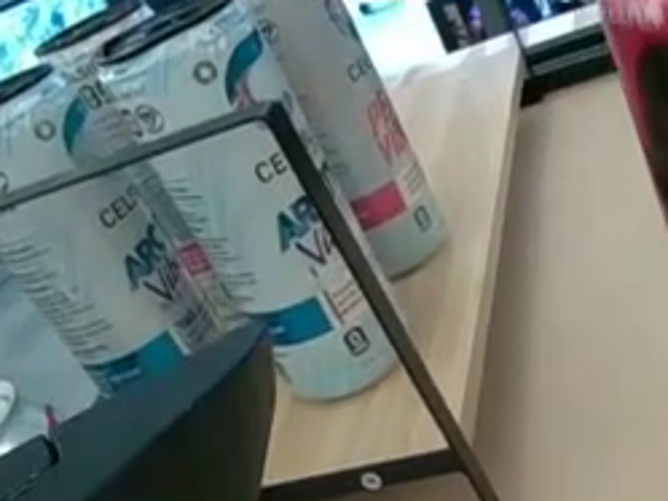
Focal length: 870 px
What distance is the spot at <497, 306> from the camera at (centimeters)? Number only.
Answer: 46.2
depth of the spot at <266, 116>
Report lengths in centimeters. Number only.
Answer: 25.0
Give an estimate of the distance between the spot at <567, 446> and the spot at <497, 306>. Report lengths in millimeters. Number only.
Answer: 124
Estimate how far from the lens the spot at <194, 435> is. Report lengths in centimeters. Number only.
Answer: 8.5
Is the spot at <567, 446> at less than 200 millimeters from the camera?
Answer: Nope
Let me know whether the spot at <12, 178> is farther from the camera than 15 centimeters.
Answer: Yep
